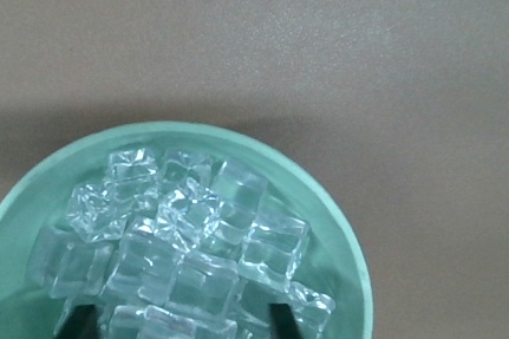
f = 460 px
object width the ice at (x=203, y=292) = 2.4 cm
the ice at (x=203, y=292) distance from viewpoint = 18.2 cm
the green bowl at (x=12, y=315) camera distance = 17.0 cm
